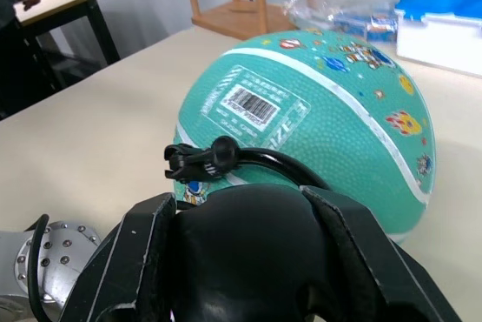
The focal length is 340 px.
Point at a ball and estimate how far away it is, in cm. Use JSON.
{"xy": [314, 96], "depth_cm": 17.3}
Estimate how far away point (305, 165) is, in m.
0.156
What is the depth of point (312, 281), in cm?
6.6
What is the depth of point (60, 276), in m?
0.214
